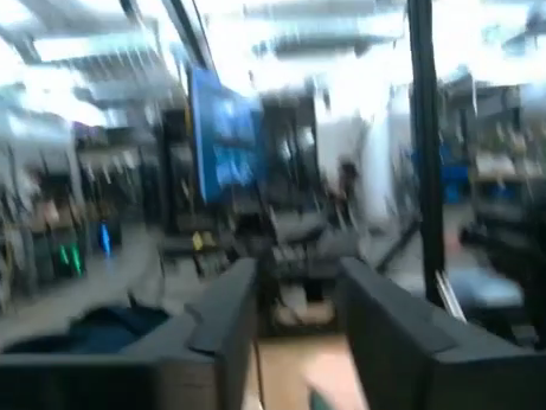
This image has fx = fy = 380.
How far does the spot at pixel (63, 303) sit from the spot at pixel (488, 71)? (in centimeters) Roughly is fine. 493 cm.
Range to the spot at pixel (21, 113)? (in centimeters) Roughly is fine. 439 cm.
From this vantage point, how far off is the spot at pixel (488, 71)? (in centimeters) Roughly is fine. 409 cm.
Guess how far the spot at pixel (2, 58) is from the lens. (in centimeters) Roughly is fine. 413 cm.
How far is the spot at pixel (21, 113) to the spot at pixel (458, 146)? (in centimeters) Roughly is fine. 501 cm.
Tell me the distance from the viewpoint to the spot at pixel (393, 36). (in centimeters) Roughly is fine. 428 cm.
What distance is the spot at pixel (458, 146) from the camera at? (in centimeters) Roughly is fine. 431 cm.
